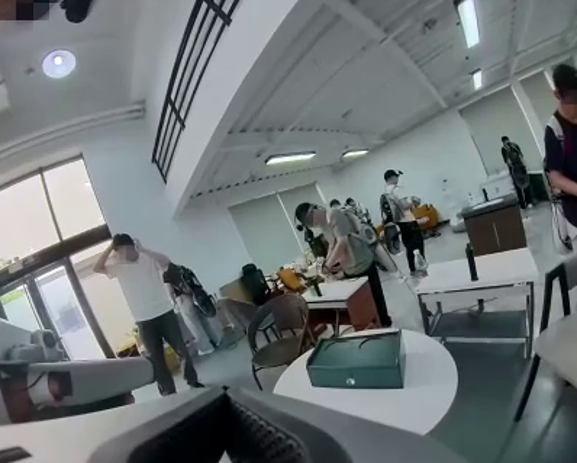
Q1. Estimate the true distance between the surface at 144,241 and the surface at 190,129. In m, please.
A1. Straight line: 2.189 m.

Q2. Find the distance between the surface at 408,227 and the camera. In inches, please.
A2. It's roughly 126.3 in from the lens.

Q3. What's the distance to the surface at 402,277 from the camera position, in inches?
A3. Maybe 140.3 in.

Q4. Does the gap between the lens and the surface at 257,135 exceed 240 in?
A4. No

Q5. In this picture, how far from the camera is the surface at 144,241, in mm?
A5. Somewhere near 3379 mm.

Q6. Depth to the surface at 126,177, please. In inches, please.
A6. 135.8 in, roughly.

